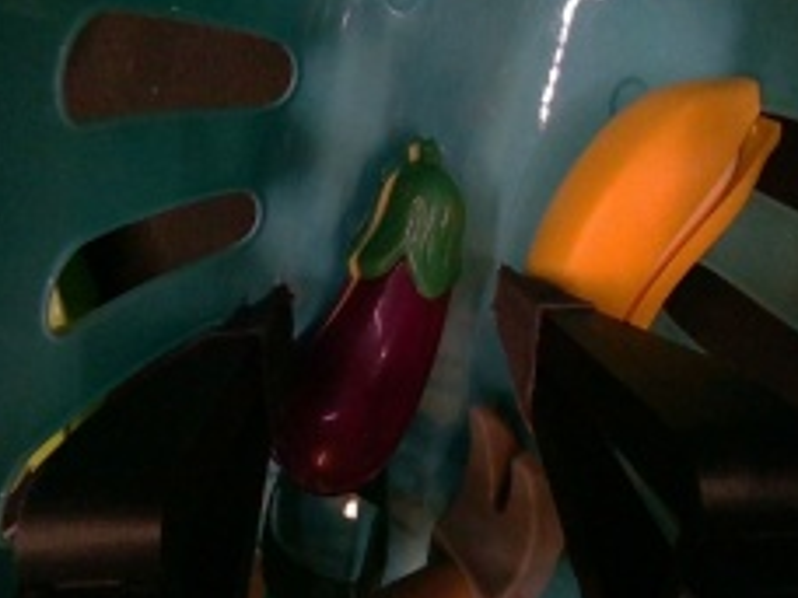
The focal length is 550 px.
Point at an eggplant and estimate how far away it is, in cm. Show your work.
Pixel: (358, 379)
Endpoints: (339, 301), (436, 350)
Span in pixels = √((436 − 339)² + (350 − 301)²) = 109 px
Physical span ≈ 2.8 cm
Depth = focal length × physical span ÷ span in pixels = 550 × 2.8 ÷ 109 = 14.1 cm
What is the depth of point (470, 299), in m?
0.171
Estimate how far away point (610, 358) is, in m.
0.096
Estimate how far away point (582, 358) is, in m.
0.101
